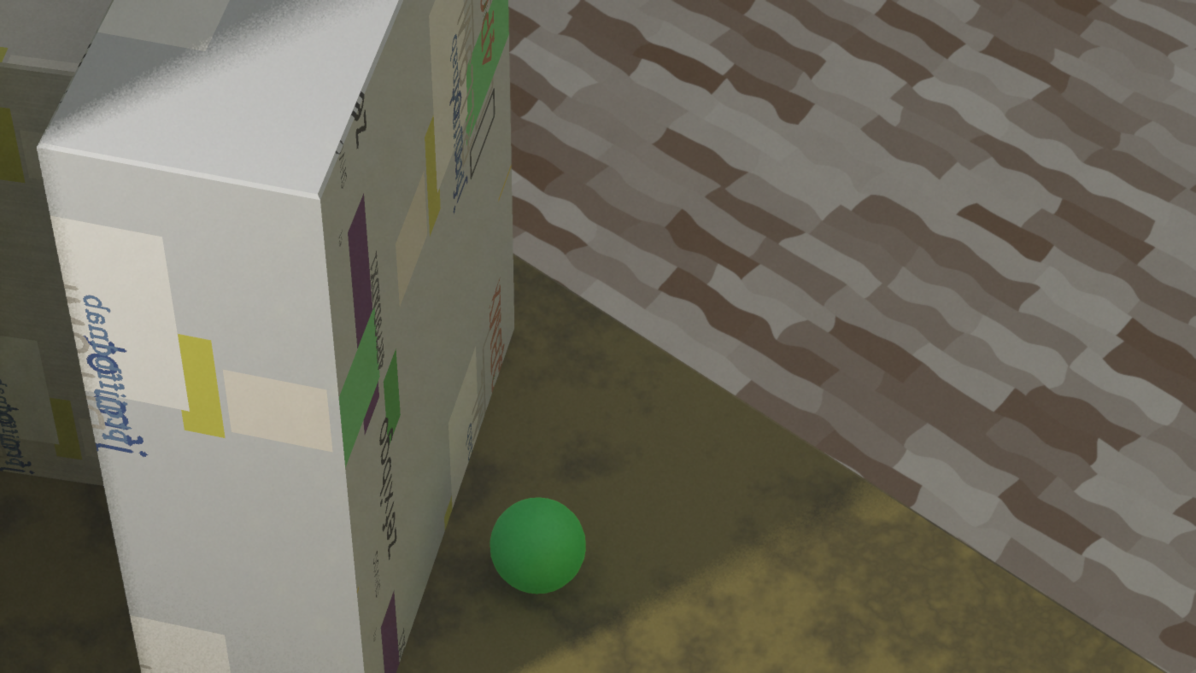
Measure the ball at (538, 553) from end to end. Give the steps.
Real span ≈ 2.7 cm
Opposite edges: (538, 497), (538, 593)
Apparent span = 593 − 497 = 96 px
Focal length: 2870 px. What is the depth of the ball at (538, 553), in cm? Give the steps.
Distance = focal length × real span ÷ apparent span = 2870 × 2.7 ÷ 96 = 80.7 cm
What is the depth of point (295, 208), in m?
0.629
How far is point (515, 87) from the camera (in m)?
2.248
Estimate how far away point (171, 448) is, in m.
0.709
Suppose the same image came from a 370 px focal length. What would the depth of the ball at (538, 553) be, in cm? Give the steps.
Distance = focal length × real span ÷ apparent span = 370 × 2.7 ÷ 96 = 10.4 cm
